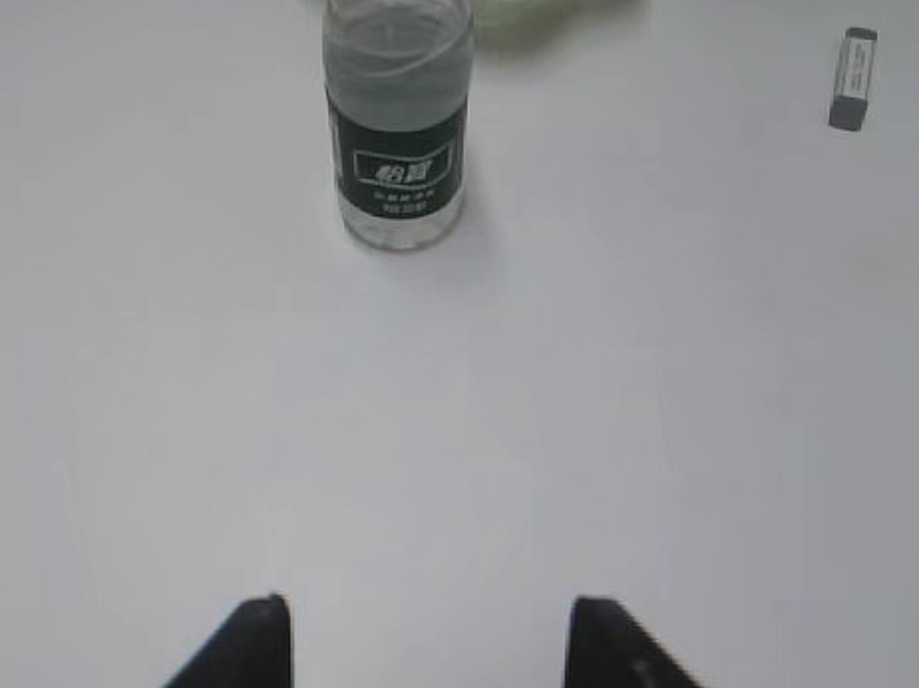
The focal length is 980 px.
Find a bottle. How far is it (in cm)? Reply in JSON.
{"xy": [396, 18], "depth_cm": 35.6}
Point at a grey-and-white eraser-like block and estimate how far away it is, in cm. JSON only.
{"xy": [852, 88], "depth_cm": 49.0}
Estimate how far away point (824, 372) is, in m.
0.417
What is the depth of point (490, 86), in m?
0.509
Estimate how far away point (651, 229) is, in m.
0.458
